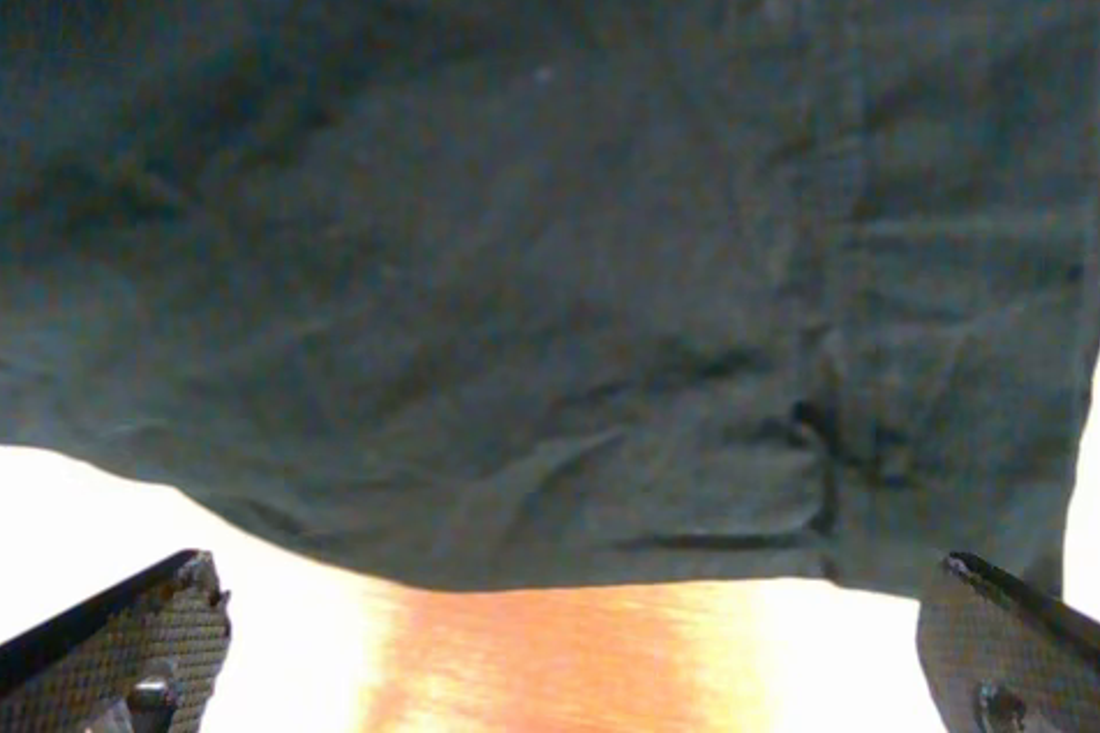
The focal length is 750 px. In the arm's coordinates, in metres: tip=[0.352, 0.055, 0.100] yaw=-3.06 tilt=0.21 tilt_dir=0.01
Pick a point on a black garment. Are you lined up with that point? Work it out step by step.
Black garment: pixel (521, 234)
Spot straight below the gripper: (663, 281)
Offset right in the picture ≈ -0.037 m
Offset up in the picture ≈ 0.010 m
Picture right, in the arm's axes = (cos(yaw), sin(yaw)) = (cos(-3.06), sin(-3.06)) = (-0.997, -0.082)
Picture up, in the arm's axes = (-sin(yaw), cos(yaw)) = (0.082, -0.997)
Move = offset right × picture right + offset up × picture up = -0.037 × (-0.997, -0.082) + 0.010 × (0.082, -0.997) = (0.038, -0.007) m
New position = tip + move = (0.352, 0.055) + (0.038, -0.007) = (0.390, 0.048) m
Length of the move = √(0.038² + (-0.007)²) = 0.039 m
Lined up (within 0.02 m)? 0.039 ≥ 0.02, so no
